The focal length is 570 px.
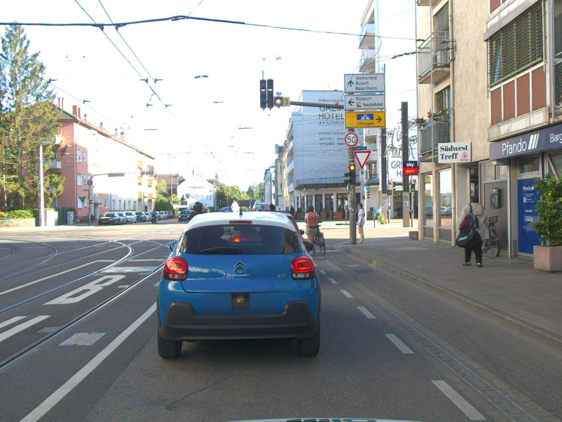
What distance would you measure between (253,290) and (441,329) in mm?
3078

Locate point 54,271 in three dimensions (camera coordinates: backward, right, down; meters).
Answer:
(-14.48, -5.67, 1.44)

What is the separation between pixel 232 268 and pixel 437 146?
14.9 meters

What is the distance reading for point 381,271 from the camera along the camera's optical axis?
45.9ft

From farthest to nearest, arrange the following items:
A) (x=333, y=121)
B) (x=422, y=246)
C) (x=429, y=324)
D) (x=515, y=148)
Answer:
(x=333, y=121), (x=422, y=246), (x=515, y=148), (x=429, y=324)

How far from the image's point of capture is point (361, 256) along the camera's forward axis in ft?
58.9

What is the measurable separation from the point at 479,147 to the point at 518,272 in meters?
6.24

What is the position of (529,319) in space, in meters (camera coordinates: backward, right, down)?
(-7.14, 3.17, 1.32)

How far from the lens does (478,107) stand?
1689cm

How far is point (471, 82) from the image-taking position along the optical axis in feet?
57.1

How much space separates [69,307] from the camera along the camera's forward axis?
30.1 feet

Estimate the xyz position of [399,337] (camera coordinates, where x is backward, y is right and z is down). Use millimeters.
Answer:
(-6960, 1470, 1489)

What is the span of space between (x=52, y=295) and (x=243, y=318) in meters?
6.27

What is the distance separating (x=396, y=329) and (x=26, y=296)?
6829 mm

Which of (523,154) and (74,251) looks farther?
(74,251)

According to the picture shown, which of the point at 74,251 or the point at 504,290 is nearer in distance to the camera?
the point at 504,290

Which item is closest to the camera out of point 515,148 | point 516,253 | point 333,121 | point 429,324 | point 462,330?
point 462,330

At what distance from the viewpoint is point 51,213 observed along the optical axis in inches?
2399

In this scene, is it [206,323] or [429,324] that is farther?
[429,324]

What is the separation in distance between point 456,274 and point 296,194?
6238 centimetres

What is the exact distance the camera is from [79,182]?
232 feet

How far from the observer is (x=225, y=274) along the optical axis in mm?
5572

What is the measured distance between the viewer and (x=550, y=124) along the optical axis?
38.6ft
